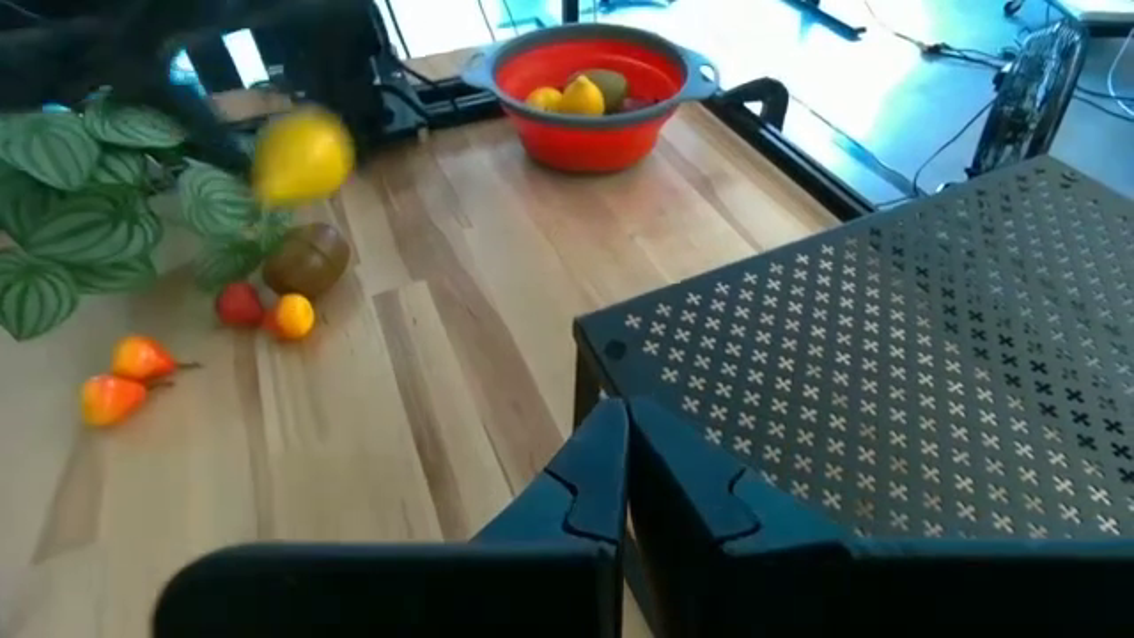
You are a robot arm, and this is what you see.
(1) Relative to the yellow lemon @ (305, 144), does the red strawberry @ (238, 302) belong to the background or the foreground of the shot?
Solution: the background
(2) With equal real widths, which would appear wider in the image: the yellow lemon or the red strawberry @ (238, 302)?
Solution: the yellow lemon
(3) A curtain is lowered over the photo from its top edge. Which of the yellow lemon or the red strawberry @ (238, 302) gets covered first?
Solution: the yellow lemon
